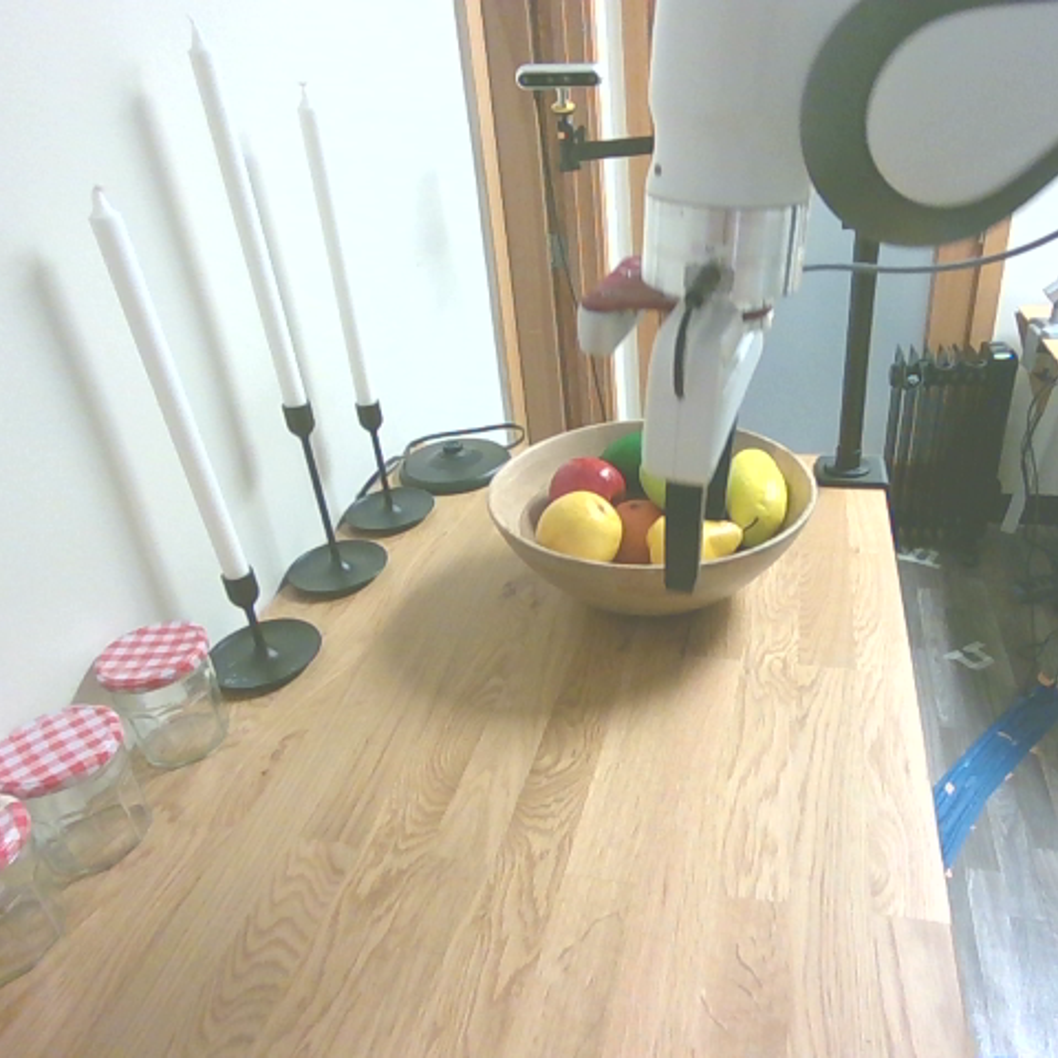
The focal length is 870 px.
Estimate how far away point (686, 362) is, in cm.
40.5
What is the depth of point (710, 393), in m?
0.411
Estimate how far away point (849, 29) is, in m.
0.318
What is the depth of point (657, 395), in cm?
41.8
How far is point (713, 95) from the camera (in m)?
0.396
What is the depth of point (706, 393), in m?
0.411
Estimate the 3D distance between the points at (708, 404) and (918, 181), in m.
0.132
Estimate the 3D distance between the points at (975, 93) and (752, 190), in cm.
12.8
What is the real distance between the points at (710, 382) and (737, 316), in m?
0.056
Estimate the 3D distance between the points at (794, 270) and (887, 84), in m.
0.144
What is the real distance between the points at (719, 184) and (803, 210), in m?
0.049
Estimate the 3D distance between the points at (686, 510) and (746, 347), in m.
0.100
